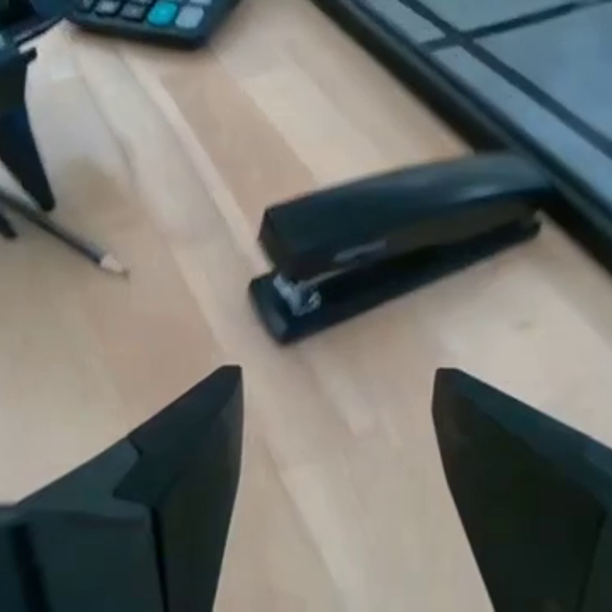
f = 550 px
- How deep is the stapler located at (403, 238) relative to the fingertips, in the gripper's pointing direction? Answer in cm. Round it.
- The stapler located at (403, 238) is 13 cm ahead.
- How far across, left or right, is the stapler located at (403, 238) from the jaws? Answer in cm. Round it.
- From here, 4 cm to the right.
